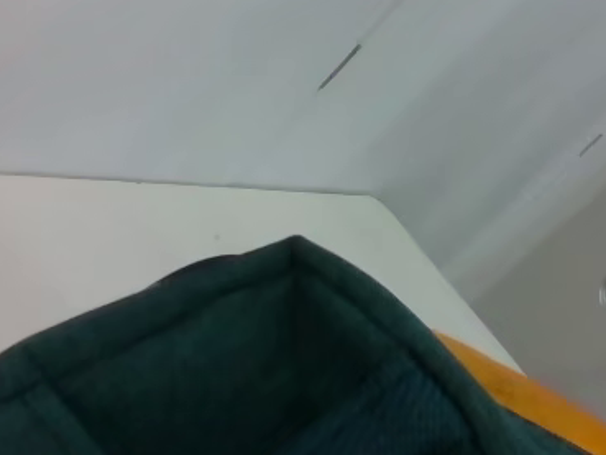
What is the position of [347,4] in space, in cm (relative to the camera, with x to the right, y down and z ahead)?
(2.8, -13.9, 62.4)

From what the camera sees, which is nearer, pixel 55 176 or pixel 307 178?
pixel 55 176

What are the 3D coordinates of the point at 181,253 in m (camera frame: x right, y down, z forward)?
(-0.076, 0.017, 0.632)

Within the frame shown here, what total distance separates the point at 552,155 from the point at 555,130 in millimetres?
80

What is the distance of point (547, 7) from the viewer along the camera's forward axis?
0.82 metres

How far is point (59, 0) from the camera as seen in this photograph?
467 millimetres

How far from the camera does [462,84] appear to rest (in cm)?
85.4

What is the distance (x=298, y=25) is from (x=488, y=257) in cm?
89.7

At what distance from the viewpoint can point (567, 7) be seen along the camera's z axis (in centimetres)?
84.9

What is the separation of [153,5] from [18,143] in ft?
0.34

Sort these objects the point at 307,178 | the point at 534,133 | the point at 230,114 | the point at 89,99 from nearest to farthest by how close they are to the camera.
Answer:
the point at 89,99, the point at 230,114, the point at 307,178, the point at 534,133

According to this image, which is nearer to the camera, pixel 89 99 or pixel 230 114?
pixel 89 99

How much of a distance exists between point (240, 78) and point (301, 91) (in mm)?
74

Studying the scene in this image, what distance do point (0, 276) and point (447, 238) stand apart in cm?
81.2

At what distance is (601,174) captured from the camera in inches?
56.84

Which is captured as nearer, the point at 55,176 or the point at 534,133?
the point at 55,176

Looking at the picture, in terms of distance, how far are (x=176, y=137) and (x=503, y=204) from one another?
72.2 centimetres

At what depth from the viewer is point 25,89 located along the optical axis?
1.655 feet

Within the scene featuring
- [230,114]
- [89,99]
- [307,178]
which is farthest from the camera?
[307,178]

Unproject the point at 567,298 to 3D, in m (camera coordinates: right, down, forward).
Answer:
(0.414, 0.111, 1.553)

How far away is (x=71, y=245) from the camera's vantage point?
21.93 inches

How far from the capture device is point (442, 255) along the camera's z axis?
1.29 metres

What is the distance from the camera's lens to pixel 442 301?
907 millimetres
